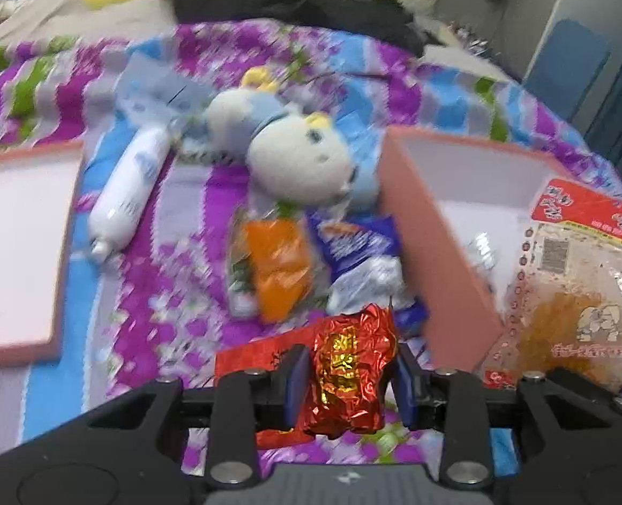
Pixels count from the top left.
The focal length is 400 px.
distance from camera to pixel <21, 117> (cm)? Round it. Write numbers in words. -> Fifty-eight centimetres.
distance from camera to pixel <437, 29> (cm)? Round it. Write numbers in words. -> One hundred fifty-four centimetres.
Please tell me the depth of pixel <267, 223> as seen from the camera. Report lengths in cm. Round it. Write numbers in words. -> Thirty-nine centimetres.
Is it the case that pixel <315, 334> is closer to the camera than pixel <150, 212>? Return a boolean. -> True
Could you check which is nearer to the camera, pixel <159, 416> or pixel <214, 12>? -> Pixel <159, 416>.
What's the spatial distance between pixel <315, 334> and pixel <21, 117> (cm)? Round it. Write numbers in words. -> Seventy-six centimetres.
